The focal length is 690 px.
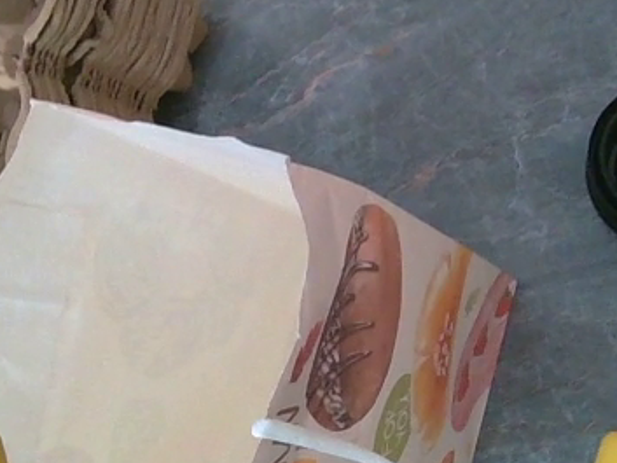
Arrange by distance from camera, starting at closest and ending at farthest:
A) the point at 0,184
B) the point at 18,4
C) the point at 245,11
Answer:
the point at 0,184 → the point at 18,4 → the point at 245,11

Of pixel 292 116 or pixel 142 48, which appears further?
pixel 292 116

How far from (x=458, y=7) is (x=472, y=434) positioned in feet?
0.901

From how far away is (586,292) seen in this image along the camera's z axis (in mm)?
390

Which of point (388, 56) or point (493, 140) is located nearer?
point (493, 140)

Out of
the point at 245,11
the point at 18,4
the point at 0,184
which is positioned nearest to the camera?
the point at 0,184

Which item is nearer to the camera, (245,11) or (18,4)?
(18,4)

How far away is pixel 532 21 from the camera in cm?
43.3

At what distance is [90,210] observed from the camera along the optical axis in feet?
0.798

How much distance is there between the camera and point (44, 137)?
23.4cm

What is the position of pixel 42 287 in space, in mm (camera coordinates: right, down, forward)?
(-96, 20, 246)

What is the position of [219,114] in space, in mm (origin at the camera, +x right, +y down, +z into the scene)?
(-71, -93, 538)

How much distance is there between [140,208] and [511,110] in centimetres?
27.1

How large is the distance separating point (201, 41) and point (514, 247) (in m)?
0.306

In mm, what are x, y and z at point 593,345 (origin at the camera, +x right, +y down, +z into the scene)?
(158, 63, 383)

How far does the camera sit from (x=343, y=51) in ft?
1.625

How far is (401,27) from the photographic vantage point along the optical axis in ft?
1.562

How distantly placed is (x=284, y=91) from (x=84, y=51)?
147mm

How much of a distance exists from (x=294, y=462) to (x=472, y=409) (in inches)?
8.27

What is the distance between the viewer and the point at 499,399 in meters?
0.401

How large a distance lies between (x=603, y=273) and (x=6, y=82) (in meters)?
0.384

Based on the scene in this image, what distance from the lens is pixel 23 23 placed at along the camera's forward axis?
44.7 cm

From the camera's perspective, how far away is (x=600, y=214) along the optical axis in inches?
14.51
